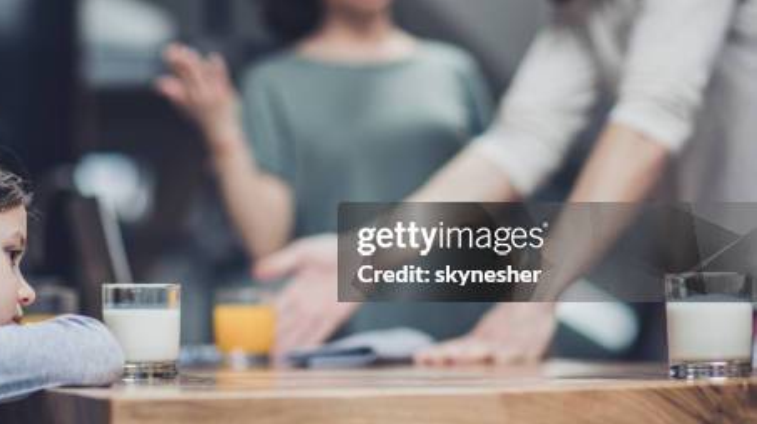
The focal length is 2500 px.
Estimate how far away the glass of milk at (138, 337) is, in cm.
231.9
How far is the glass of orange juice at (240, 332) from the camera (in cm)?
302.0
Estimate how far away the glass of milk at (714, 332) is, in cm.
229.4
